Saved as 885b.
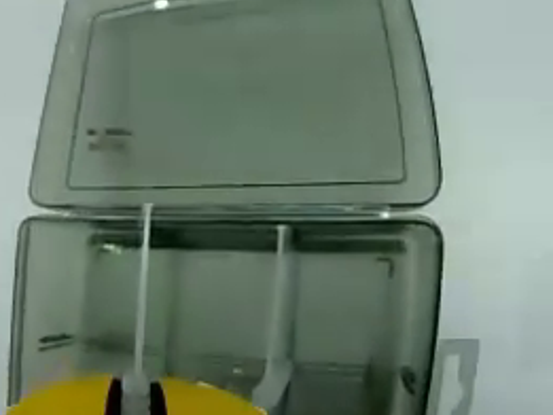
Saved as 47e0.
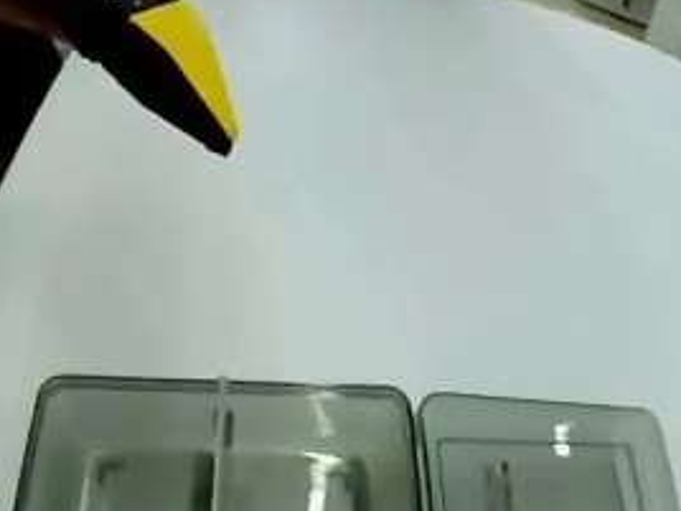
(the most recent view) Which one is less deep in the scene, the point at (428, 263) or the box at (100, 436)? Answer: the box at (100, 436)
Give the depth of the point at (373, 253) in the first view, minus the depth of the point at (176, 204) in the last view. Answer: -9 cm
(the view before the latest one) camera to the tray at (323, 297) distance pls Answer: 18 cm
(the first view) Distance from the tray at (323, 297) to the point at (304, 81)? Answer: 9 cm
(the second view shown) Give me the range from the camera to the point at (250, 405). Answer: 16 cm
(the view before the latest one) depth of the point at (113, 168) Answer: 17 cm
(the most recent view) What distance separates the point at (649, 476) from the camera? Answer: 17 cm
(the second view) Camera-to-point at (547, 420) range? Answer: 18 cm
